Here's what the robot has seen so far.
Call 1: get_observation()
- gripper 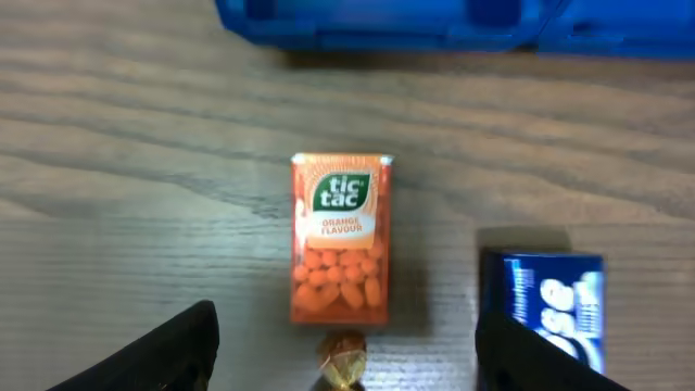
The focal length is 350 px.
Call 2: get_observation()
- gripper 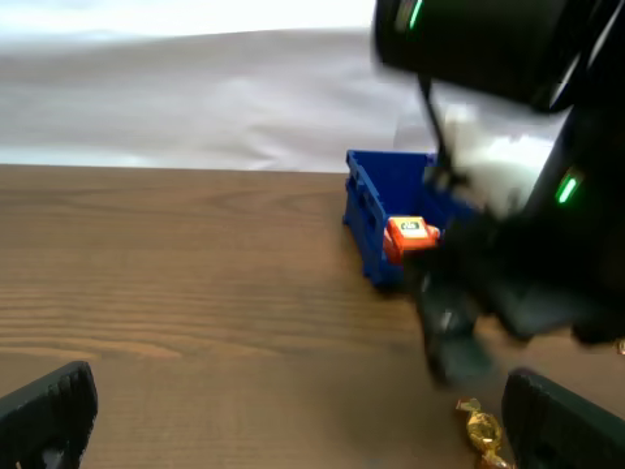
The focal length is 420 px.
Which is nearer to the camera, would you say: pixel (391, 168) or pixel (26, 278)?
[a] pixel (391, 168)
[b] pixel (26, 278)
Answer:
b
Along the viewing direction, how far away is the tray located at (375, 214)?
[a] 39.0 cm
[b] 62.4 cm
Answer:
a
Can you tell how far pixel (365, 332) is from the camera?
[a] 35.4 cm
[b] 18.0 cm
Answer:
a
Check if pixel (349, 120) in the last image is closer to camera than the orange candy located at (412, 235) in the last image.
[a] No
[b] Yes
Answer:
a
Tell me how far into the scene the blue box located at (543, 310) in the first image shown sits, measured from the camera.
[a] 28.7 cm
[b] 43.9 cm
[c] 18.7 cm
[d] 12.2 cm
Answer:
d
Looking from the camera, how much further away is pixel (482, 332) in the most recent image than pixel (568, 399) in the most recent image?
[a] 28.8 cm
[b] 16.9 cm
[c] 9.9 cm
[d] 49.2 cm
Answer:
a
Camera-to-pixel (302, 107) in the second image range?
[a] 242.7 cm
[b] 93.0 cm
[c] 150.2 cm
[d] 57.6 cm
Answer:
d
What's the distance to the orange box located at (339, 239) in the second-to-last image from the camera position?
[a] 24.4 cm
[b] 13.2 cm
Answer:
b
